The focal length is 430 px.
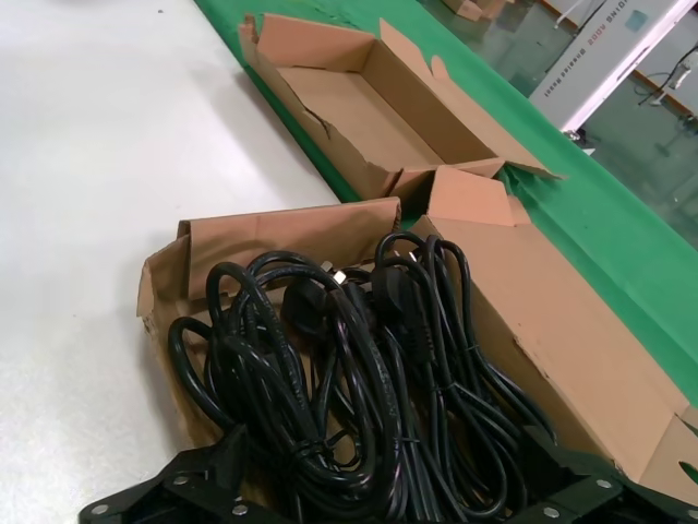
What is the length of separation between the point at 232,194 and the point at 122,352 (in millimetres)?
154

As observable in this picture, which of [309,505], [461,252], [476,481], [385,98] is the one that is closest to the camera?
[309,505]

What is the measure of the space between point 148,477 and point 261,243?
0.136m

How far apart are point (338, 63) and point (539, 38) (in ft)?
18.535

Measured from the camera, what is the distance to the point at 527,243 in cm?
46.3

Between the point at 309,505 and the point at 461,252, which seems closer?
the point at 309,505

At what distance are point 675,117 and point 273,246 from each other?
22.151 ft

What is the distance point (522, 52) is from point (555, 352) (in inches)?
194.35

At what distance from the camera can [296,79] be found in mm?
489

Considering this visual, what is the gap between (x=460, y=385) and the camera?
0.259 meters

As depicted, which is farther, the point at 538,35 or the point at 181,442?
the point at 538,35

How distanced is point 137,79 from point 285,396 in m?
0.341

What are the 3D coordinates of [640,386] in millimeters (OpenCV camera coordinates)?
(260, 110, 380)

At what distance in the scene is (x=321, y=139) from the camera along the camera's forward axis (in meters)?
0.390

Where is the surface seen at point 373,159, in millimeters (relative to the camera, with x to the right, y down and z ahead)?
(23, -110, 451)

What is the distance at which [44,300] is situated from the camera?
235mm

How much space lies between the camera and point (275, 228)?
264 mm

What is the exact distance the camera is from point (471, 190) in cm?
41.2

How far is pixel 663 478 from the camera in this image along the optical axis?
0.303 meters

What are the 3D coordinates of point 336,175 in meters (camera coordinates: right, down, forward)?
(-0.014, -0.083, 0.399)

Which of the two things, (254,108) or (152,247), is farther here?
(254,108)

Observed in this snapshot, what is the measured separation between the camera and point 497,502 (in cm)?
22.5

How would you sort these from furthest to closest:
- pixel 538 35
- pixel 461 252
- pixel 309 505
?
pixel 538 35, pixel 461 252, pixel 309 505
